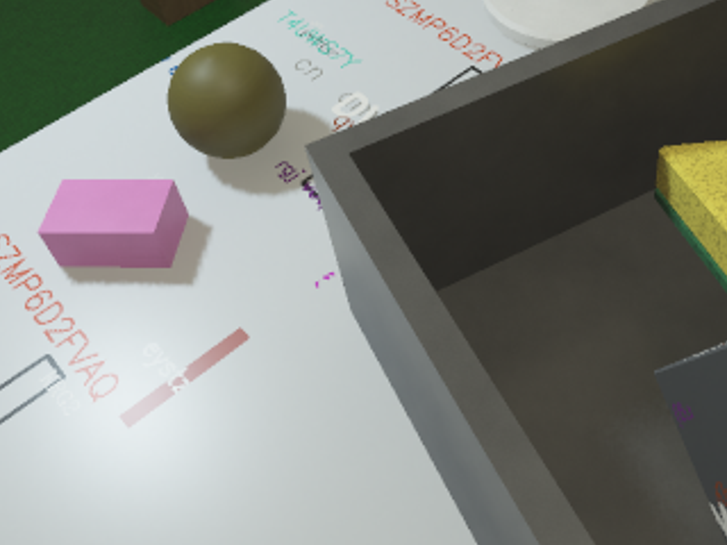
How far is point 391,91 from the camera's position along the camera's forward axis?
574 millimetres

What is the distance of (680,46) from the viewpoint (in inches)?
16.39

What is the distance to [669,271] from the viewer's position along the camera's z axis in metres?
0.46

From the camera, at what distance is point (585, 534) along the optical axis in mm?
273

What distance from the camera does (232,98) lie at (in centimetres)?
50.8
